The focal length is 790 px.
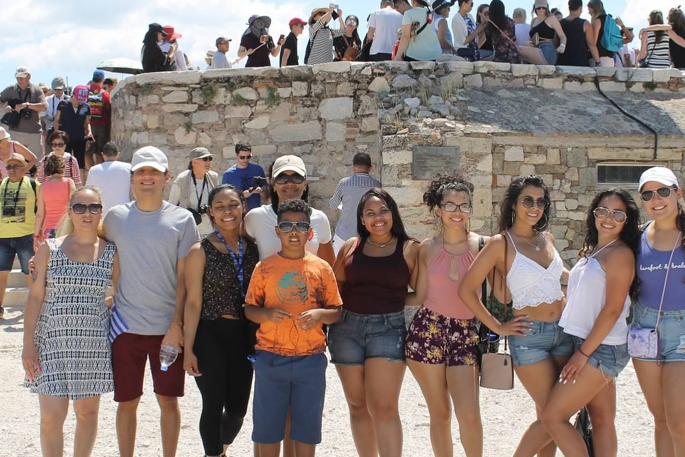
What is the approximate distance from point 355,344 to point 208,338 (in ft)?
2.50

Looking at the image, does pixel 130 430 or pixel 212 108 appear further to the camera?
pixel 212 108

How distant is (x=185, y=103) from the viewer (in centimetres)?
976

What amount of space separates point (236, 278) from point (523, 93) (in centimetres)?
577

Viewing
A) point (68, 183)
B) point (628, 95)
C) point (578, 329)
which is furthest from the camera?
point (628, 95)

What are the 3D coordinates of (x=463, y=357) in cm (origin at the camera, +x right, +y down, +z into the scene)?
(61, 65, 397)

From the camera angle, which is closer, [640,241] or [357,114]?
[640,241]

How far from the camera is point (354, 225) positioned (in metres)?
7.37

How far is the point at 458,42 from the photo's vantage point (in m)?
9.98

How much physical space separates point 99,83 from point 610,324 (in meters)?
9.10

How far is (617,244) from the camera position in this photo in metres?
3.80

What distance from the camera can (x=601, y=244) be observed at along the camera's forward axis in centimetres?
391

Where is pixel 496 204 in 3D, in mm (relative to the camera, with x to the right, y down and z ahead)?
(1691, -267, 8555)

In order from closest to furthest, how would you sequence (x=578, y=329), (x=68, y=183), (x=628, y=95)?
(x=578, y=329) → (x=68, y=183) → (x=628, y=95)

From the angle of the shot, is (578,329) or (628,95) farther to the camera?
(628,95)

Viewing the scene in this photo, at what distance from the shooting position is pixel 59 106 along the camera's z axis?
10446 millimetres

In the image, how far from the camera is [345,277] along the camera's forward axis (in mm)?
4217

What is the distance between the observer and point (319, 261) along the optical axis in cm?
408

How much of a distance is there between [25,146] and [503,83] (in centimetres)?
634

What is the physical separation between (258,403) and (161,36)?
25.0 ft

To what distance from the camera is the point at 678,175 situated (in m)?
8.92

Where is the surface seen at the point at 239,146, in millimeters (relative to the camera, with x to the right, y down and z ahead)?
(-1028, -814, 7905)

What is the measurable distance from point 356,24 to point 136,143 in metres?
3.40
